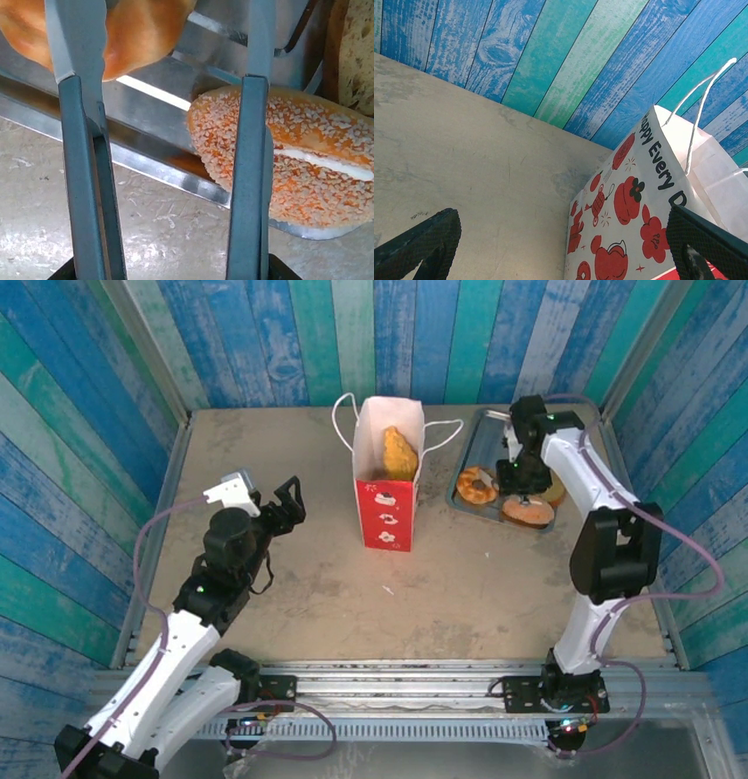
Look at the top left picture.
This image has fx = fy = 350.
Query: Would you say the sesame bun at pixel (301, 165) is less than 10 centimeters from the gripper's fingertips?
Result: Yes.
